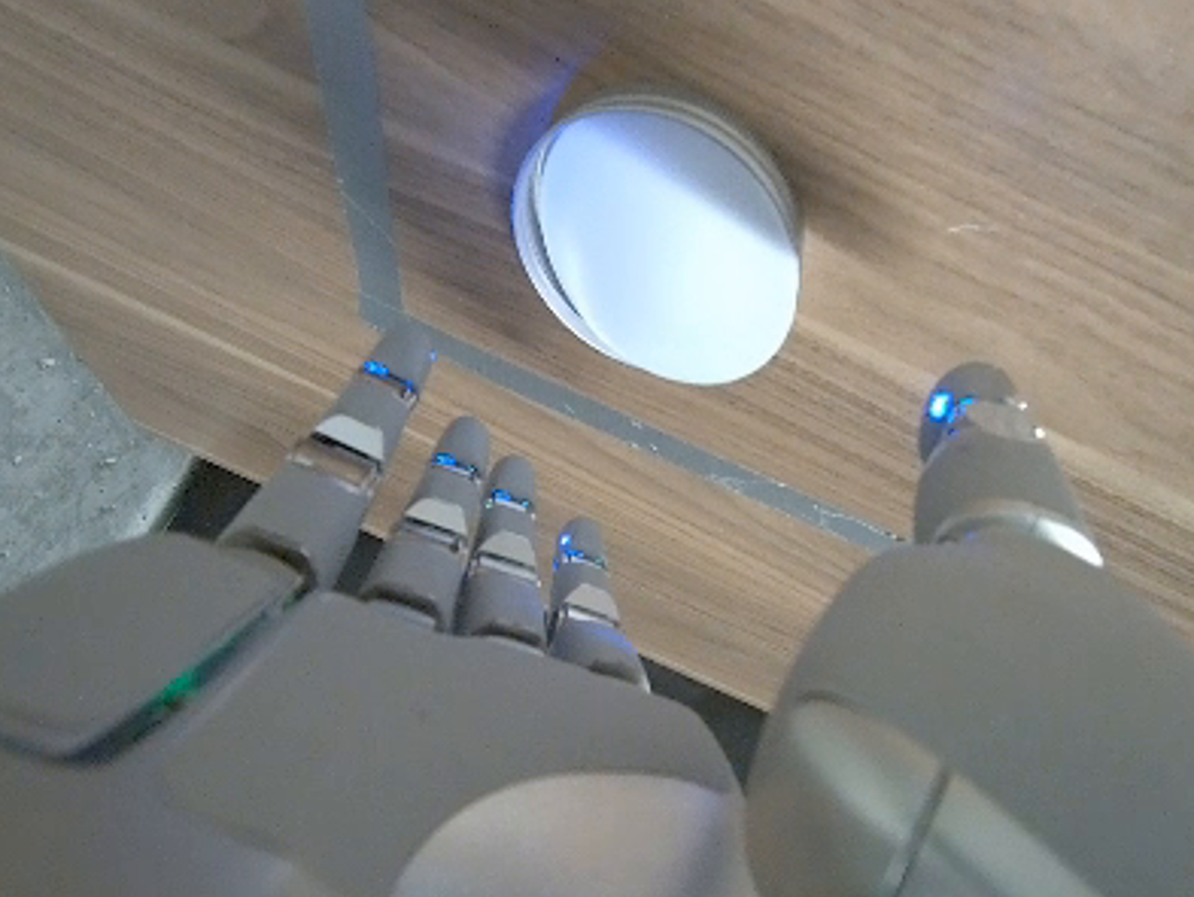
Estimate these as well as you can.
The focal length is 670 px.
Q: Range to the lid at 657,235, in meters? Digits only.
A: 0.182
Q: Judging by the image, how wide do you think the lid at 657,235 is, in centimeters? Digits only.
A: 8.3
